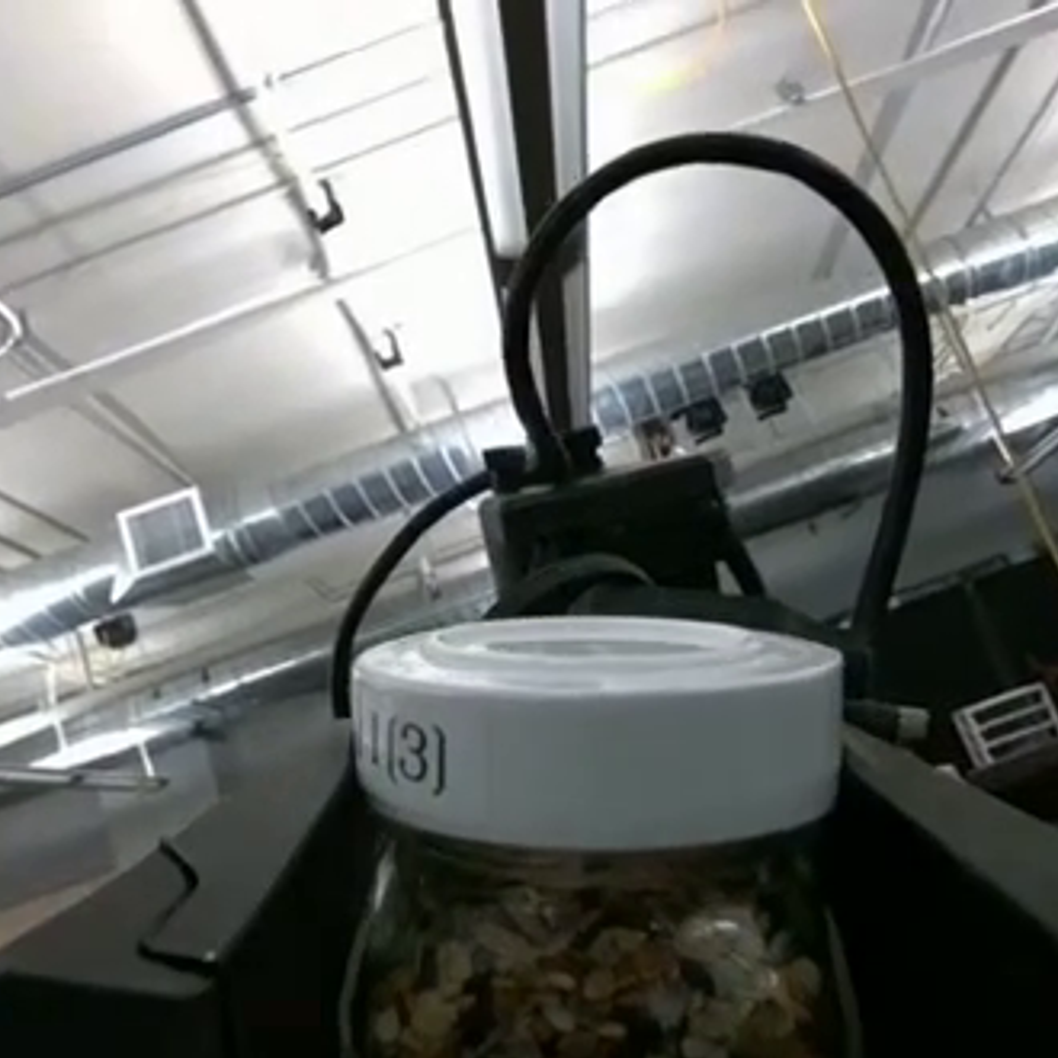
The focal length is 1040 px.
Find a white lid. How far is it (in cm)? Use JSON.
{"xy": [597, 735], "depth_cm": 7.8}
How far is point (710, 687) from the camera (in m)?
0.079
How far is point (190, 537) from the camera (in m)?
4.110
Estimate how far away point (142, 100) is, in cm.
262.3
